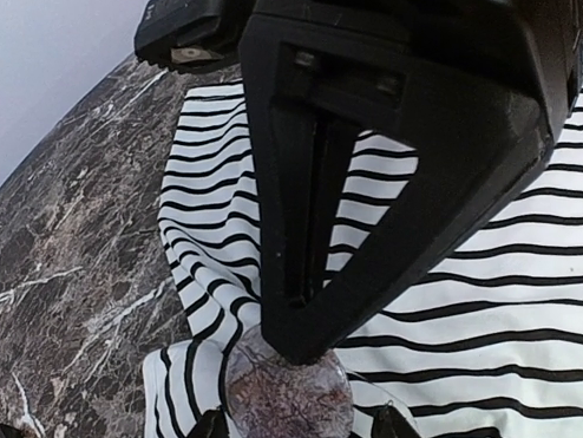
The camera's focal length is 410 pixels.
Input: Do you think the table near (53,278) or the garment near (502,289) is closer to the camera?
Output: the garment
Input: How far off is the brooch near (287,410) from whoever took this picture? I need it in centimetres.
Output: 9.9 centimetres
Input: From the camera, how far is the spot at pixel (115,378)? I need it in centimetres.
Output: 22.4 centimetres
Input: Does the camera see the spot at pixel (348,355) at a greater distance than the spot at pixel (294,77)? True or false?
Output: true
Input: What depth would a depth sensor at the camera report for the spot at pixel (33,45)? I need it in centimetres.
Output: 44.0 centimetres
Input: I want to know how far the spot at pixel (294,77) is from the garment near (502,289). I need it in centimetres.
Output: 15.6 centimetres
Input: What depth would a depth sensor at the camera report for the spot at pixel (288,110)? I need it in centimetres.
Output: 8.8 centimetres
